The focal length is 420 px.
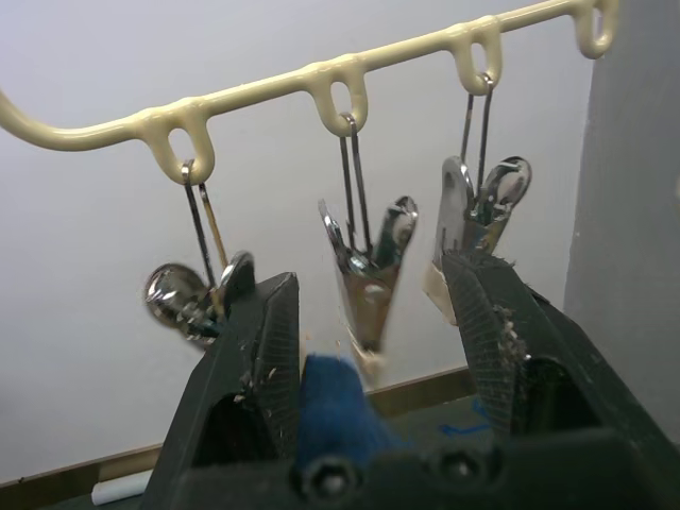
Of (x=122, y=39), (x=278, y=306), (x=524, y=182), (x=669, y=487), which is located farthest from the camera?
(x=122, y=39)

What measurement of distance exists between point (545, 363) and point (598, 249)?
879 mm

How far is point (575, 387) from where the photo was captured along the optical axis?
0.207ft

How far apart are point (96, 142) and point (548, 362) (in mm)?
157

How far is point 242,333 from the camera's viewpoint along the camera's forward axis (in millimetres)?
76

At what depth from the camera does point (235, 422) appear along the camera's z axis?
67 mm

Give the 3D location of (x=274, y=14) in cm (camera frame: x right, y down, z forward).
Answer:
(-10.3, -37.7, 62.5)

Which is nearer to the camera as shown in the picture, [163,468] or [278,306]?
[163,468]

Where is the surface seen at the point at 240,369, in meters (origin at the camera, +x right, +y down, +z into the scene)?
(-0.017, 0.018, 0.069)

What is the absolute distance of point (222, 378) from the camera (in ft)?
0.222

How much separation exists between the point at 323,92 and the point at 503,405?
14.1 cm

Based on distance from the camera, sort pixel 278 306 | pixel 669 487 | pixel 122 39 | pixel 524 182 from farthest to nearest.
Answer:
pixel 122 39, pixel 524 182, pixel 278 306, pixel 669 487

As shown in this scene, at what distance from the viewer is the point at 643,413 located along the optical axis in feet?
0.200

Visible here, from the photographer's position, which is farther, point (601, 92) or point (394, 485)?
point (601, 92)

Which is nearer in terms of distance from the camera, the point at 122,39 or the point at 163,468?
the point at 163,468

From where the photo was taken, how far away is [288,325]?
88mm

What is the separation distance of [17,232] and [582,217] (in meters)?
1.035

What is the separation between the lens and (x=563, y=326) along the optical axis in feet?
0.228

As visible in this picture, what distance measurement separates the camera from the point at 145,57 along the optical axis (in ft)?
2.017

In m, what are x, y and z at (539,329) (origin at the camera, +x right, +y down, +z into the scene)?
(0.033, 0.012, 0.069)

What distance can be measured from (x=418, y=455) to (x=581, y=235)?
92.6cm

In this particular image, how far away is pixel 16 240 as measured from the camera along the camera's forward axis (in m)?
0.670
